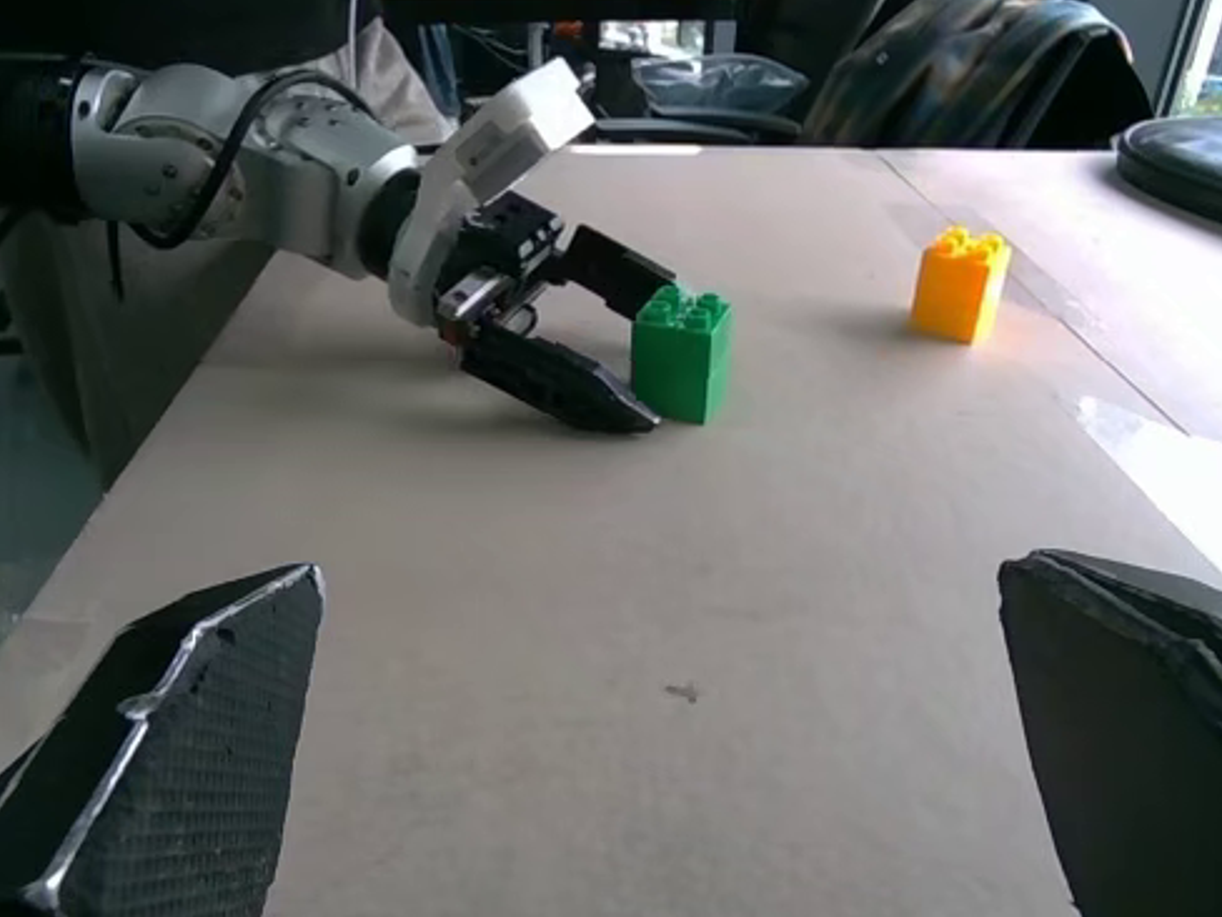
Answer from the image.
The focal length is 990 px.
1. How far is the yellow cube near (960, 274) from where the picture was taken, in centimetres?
approximately 42.8 cm
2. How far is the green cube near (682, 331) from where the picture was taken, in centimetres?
approximately 35.4 cm
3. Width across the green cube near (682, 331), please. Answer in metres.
approximately 0.035 m
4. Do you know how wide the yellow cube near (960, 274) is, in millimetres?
approximately 36 mm
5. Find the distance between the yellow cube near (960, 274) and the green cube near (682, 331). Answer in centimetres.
approximately 15.3 cm
